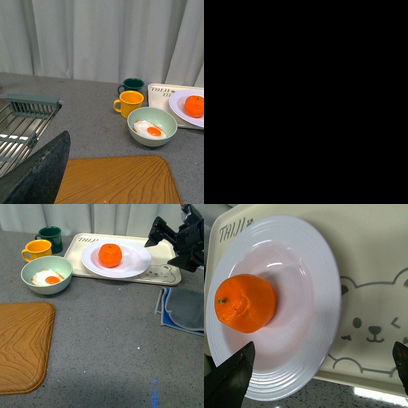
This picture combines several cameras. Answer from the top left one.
The end effector reaches the wooden board at pixel (115, 182) with its fingertips after moving 0.028m left, 0.253m down and 0.152m forward.
